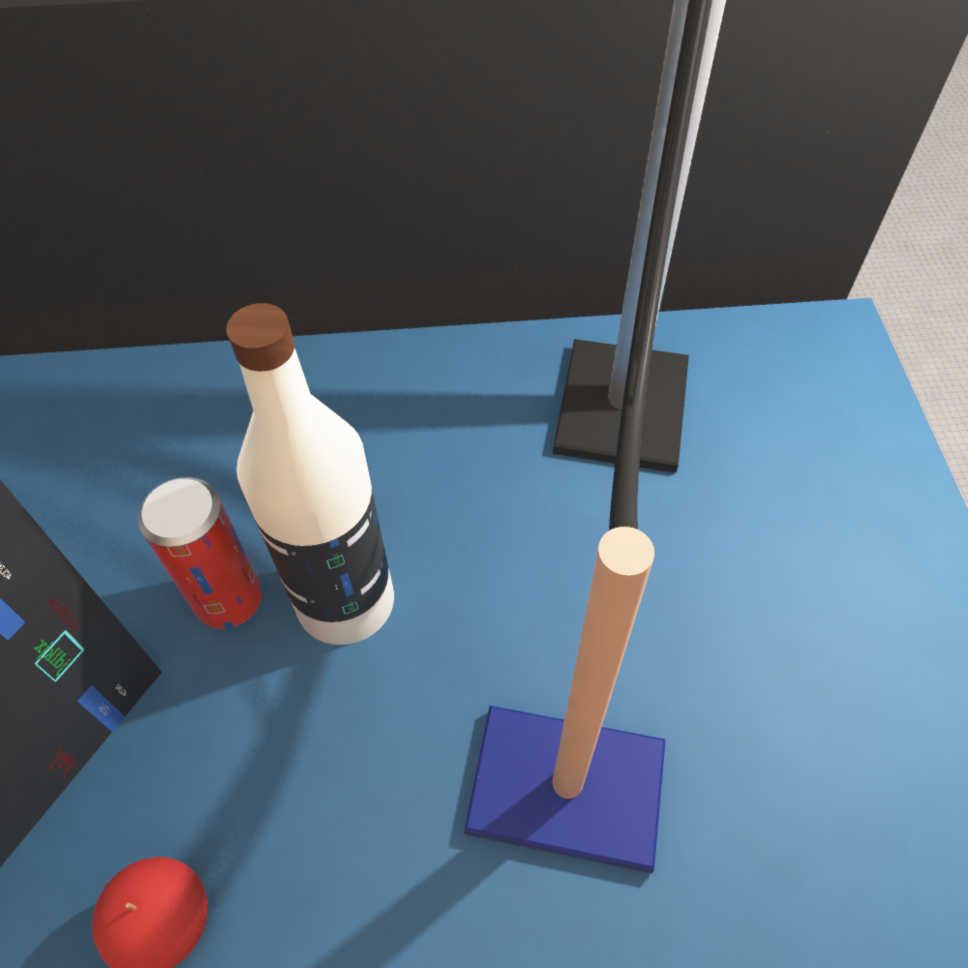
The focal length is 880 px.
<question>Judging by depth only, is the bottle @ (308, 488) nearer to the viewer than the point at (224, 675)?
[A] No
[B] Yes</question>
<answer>B</answer>
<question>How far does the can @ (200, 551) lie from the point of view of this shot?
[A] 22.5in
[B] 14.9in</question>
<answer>A</answer>
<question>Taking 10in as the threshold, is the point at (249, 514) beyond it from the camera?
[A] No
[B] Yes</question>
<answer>B</answer>
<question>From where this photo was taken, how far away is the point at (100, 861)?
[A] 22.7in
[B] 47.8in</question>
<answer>A</answer>
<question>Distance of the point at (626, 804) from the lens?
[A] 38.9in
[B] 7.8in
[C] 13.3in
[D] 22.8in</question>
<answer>D</answer>
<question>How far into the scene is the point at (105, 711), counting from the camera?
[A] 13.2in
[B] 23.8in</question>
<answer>B</answer>
